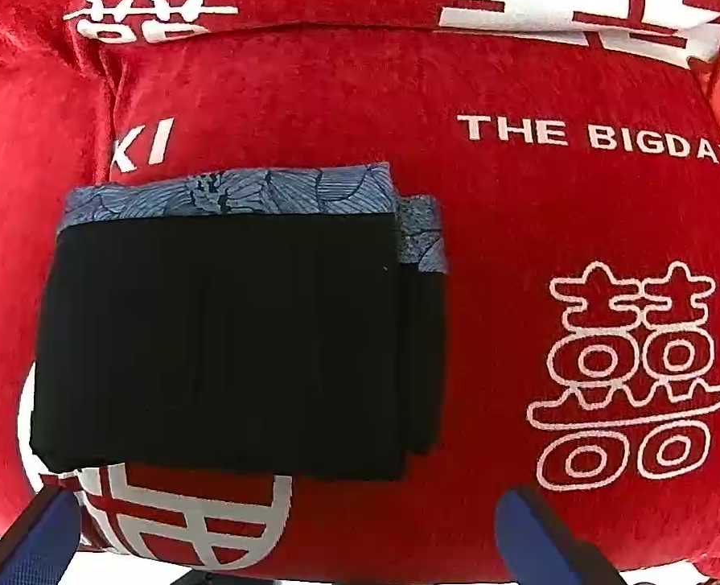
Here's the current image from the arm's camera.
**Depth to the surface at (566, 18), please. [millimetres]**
about 371 mm

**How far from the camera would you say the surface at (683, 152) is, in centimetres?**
about 38.0 cm

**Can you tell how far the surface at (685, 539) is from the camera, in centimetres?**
about 32.2 cm

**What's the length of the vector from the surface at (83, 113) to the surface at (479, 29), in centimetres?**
about 38.9 cm

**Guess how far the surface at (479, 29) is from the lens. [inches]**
about 15.6 in

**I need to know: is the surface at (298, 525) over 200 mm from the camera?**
yep

